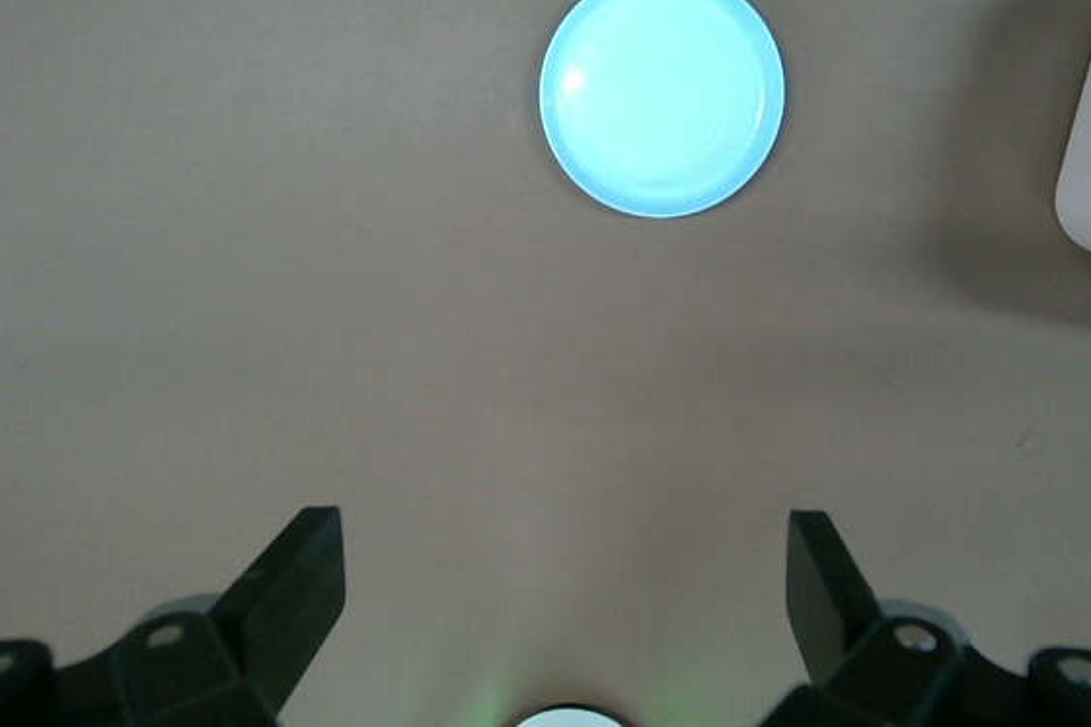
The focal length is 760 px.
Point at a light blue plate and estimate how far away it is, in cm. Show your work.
Pixel: (665, 69)
Edges: (540, 93), (784, 93)
Apparent size = 784 − 540 = 244 px
Real size ≈ 18.5 cm
Depth = focal length × real size / apparent size = 760 × 18.5 / 244 = 57.6 cm
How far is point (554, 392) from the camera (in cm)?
63.6
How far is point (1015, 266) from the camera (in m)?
0.60
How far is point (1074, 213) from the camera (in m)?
0.55
